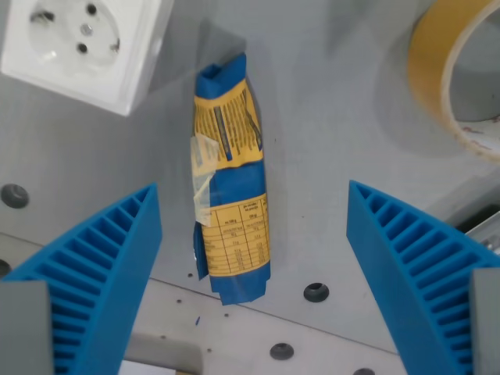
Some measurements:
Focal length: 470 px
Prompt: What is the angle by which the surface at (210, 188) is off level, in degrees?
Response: 12°

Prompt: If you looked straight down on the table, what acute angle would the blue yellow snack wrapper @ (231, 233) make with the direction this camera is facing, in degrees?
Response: 0°

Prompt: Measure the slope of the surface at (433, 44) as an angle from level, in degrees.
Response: 88°

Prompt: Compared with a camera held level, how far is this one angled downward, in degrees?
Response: 64°

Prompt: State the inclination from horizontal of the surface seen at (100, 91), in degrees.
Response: 5°

